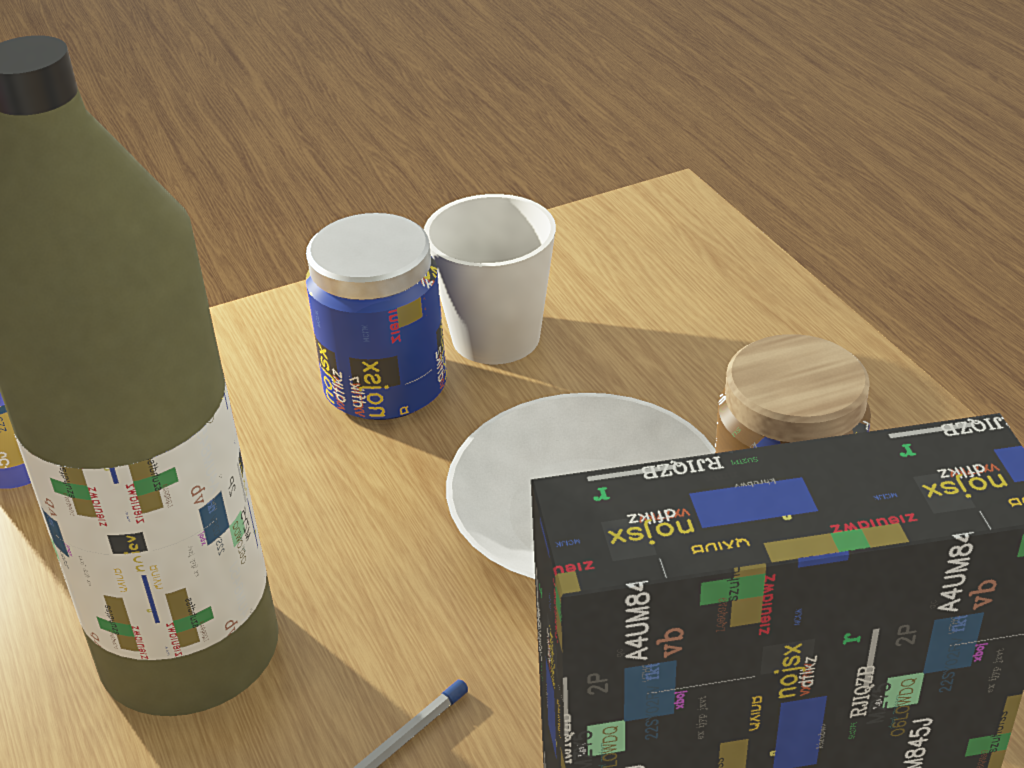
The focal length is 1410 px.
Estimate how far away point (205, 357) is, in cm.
56.6
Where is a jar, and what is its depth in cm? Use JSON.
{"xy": [376, 315], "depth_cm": 76.1}
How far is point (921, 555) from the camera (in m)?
0.443
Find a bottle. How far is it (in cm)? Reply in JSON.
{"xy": [123, 402], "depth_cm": 54.1}
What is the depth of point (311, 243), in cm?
77.8
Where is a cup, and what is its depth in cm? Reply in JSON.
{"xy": [493, 293], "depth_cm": 80.8}
